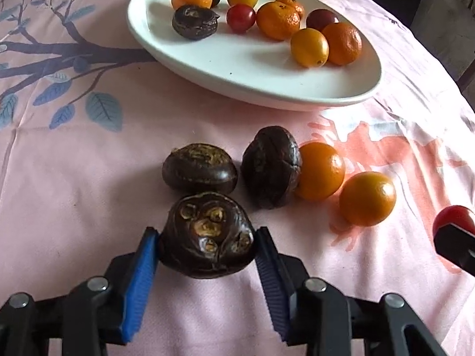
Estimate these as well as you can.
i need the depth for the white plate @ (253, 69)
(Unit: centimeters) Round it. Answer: About 22 centimeters.
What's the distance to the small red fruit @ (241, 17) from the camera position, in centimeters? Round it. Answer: About 24 centimeters.
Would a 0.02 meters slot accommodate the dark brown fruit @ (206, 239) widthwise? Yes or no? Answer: No.
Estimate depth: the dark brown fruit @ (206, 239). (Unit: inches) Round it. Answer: About 4 inches.
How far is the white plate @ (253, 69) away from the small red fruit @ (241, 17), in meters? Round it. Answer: About 0.07 meters.
